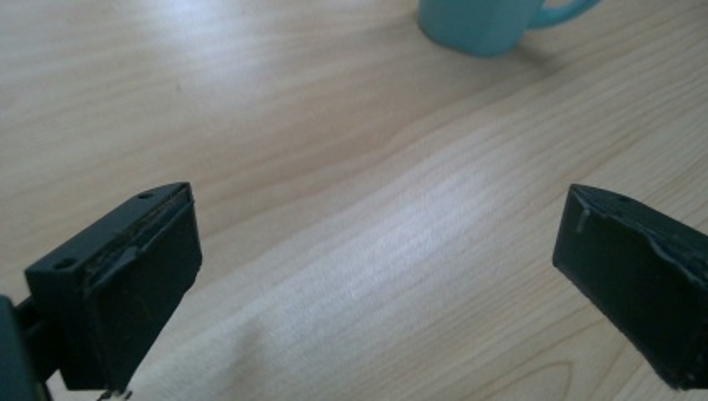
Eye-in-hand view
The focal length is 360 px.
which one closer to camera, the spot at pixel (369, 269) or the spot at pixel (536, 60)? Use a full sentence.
Comparing how far the spot at pixel (369, 269) and the spot at pixel (536, 60) are from the camera, the nearer is the spot at pixel (369, 269).
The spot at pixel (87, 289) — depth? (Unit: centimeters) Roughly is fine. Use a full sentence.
Along the camera's viewing axis, the spot at pixel (87, 289) is 6 cm out.
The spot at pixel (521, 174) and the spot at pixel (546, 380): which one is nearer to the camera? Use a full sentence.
Comparing the spot at pixel (521, 174) with the spot at pixel (546, 380), the nearer to the camera is the spot at pixel (546, 380).
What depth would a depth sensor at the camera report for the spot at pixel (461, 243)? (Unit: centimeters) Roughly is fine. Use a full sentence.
The distance between the lens and the spot at pixel (461, 243) is 16 cm.
